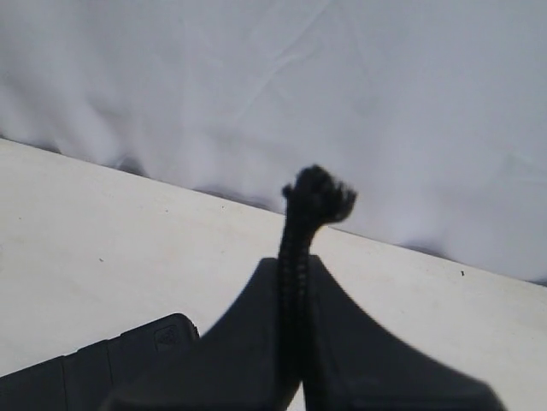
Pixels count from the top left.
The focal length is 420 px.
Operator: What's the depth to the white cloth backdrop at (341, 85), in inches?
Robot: Looks like 15.7 inches.
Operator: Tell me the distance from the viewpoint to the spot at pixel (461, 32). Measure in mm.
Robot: 332 millimeters, roughly.
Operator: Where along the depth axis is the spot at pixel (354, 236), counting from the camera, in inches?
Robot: I'd estimate 22.0 inches.
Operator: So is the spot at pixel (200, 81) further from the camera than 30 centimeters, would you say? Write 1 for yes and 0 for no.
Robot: 1
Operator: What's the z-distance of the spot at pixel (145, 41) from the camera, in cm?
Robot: Roughly 41.8 centimeters.
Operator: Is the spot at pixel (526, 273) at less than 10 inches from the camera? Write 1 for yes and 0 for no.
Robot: 0
